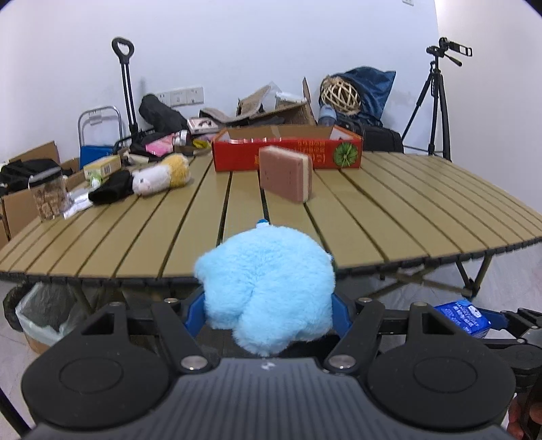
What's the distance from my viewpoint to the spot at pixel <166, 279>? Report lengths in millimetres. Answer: Around 239 mm
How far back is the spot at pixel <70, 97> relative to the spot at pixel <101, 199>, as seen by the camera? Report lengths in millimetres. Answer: Around 567 mm
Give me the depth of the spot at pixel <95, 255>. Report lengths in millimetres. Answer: Around 275 mm
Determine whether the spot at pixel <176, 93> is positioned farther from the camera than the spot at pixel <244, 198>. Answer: Yep
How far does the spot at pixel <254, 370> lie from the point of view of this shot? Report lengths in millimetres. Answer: Around 57 mm
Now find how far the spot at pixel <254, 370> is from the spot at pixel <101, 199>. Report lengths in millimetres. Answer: Around 494 mm
